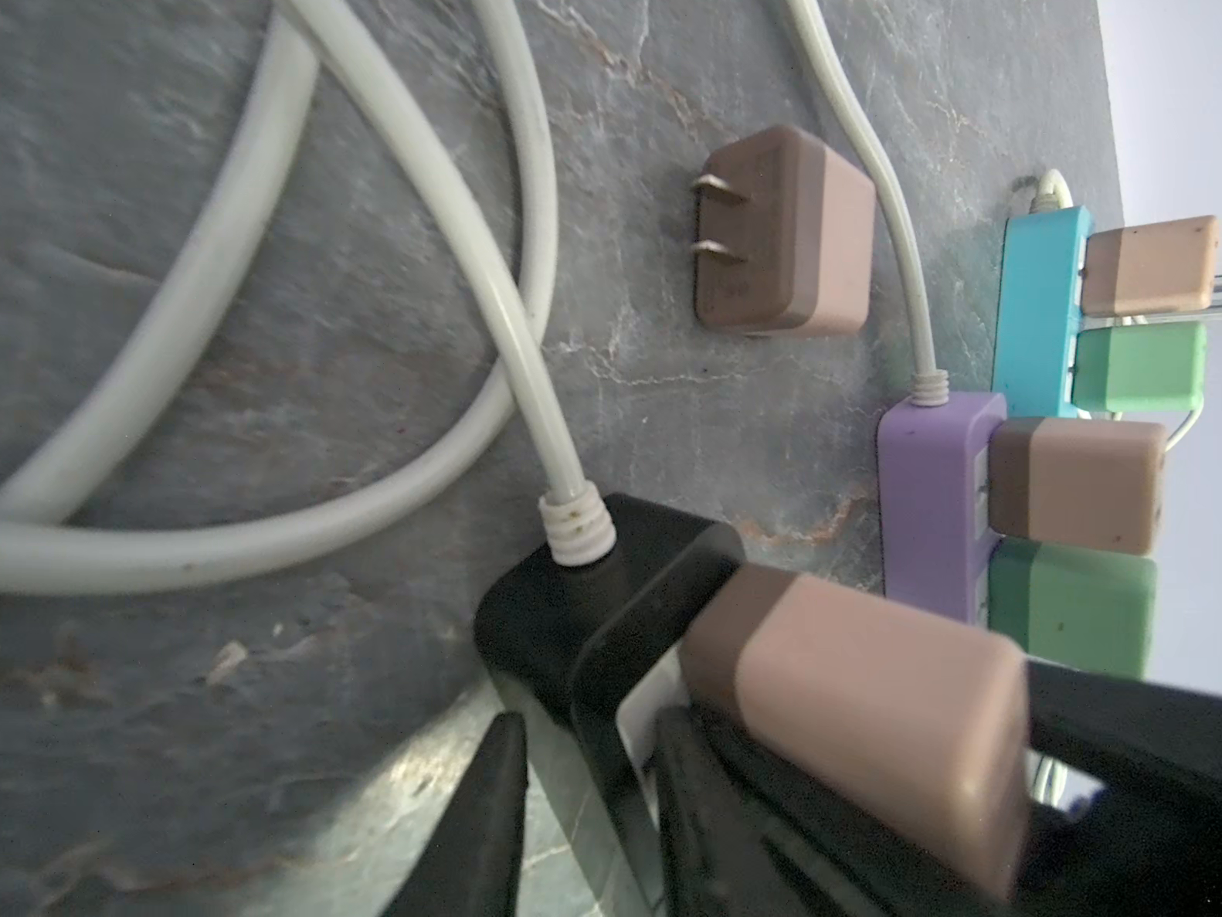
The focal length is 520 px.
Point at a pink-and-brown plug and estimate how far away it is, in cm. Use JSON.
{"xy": [857, 705], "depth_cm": 7.2}
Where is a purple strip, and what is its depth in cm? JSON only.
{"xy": [939, 504], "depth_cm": 20.0}
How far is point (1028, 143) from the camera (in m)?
0.312
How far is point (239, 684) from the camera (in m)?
0.081
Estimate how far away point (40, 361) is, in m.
0.065
